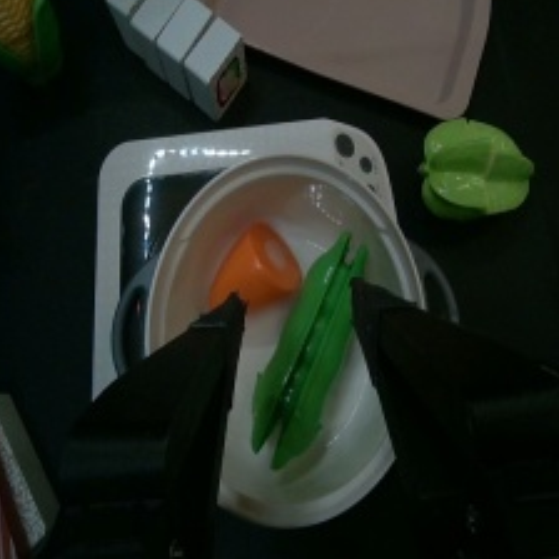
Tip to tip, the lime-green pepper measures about 3 in.
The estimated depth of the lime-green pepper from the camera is 9 in.
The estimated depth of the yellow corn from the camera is 9 in.
